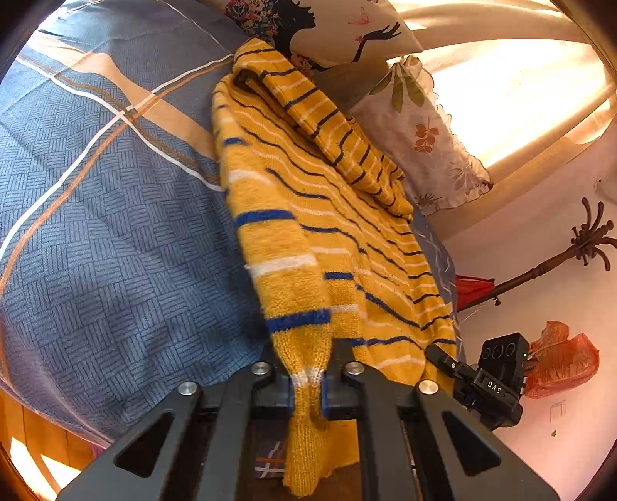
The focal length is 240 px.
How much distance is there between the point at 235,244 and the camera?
4.99 inches

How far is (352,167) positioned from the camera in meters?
0.273

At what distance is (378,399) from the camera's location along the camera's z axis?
0.062m

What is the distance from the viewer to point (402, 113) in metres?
0.415

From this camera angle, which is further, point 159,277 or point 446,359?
point 446,359

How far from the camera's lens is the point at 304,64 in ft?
1.116

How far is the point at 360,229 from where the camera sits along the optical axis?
240 mm

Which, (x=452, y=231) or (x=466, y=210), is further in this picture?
(x=452, y=231)

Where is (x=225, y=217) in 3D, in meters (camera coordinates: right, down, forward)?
(-0.046, -0.024, 0.128)

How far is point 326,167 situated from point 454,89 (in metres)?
0.477

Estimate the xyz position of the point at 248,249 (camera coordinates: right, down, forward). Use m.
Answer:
(-0.024, -0.004, 0.096)

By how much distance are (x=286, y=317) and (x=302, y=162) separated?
166 mm

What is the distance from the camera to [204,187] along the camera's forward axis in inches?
4.88

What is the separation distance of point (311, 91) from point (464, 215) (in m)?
0.726

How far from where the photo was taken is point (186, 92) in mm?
137

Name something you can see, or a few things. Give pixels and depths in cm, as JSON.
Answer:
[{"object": "blue bedspread", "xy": [116, 239], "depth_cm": 7.5}, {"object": "yellow striped sweater", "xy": [309, 200], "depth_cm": 17.9}]

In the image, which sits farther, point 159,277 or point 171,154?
point 171,154
